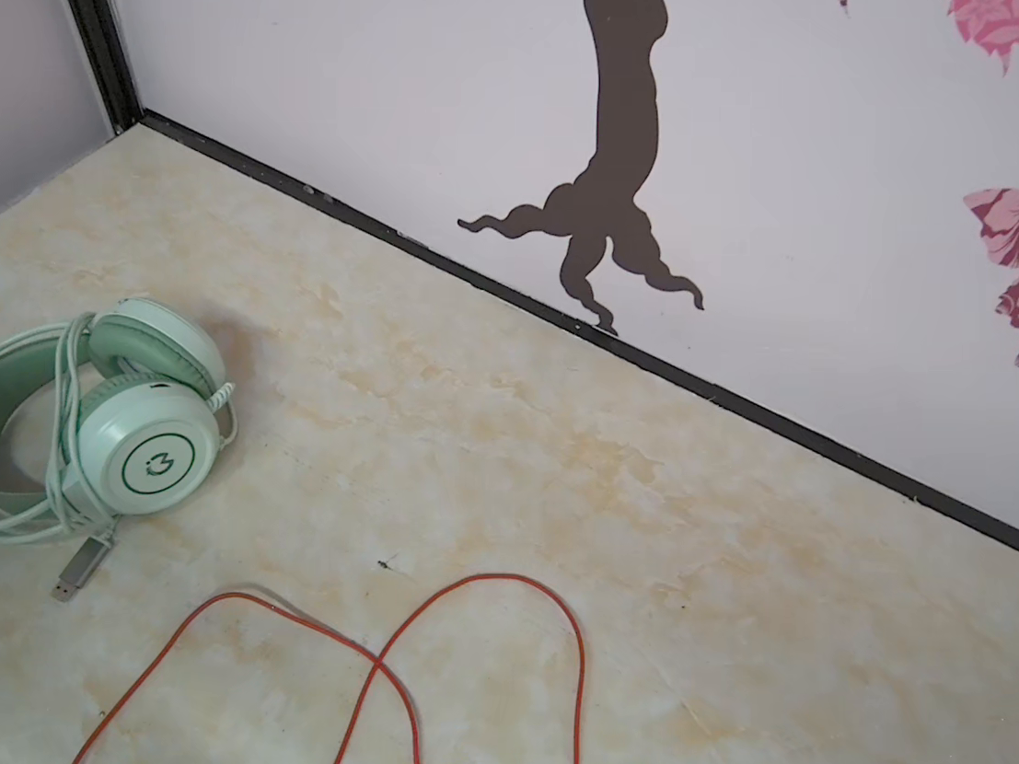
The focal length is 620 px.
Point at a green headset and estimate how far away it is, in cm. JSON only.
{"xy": [139, 438], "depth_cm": 41.8}
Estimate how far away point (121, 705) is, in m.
0.409
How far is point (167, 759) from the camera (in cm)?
39.5
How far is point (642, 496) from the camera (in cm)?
51.9
